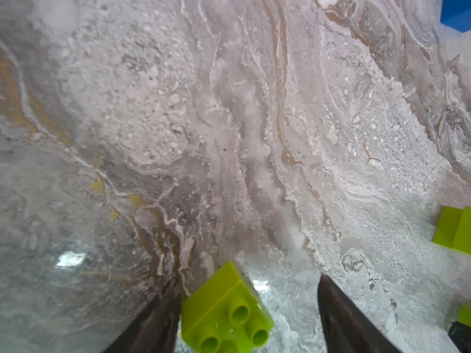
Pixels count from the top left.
Question: If a person looks straight into the lens, is the blue brick at 465,15 on their left side relative to the stepped lime green lego block at 228,324?
Options: yes | no
Answer: yes

Question: If this image were projected onto a see-through screen, is the blue brick at 465,15 on the left or right for viewers on the projector's side?
Options: right | left
Answer: right

Question: In a NumPy image array indexed as img[row, col] with row 0 at the top, is the row index of the blue brick at 465,15 larger than that of the stepped lime green lego block at 228,324?
Options: no | yes
Answer: no

